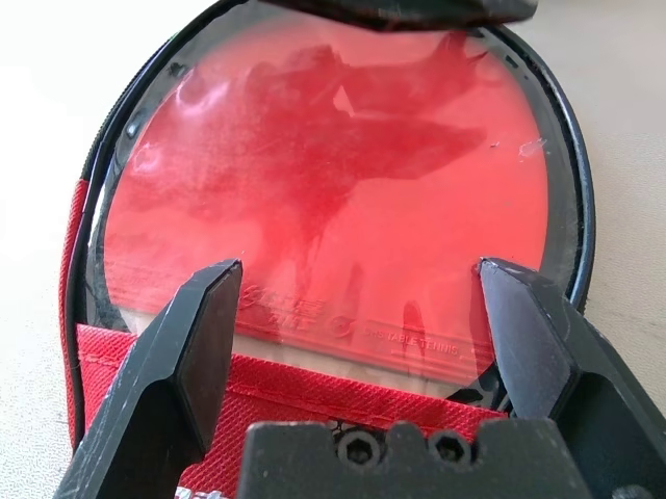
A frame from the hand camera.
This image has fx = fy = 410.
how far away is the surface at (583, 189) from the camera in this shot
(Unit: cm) 13.6cm
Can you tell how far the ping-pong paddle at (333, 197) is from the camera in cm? 15.2cm
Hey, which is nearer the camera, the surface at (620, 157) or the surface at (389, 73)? the surface at (620, 157)
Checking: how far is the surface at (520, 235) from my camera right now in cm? 13.6cm
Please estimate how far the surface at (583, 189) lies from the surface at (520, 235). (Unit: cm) 2.6cm
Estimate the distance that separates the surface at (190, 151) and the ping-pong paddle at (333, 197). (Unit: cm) 5.8cm
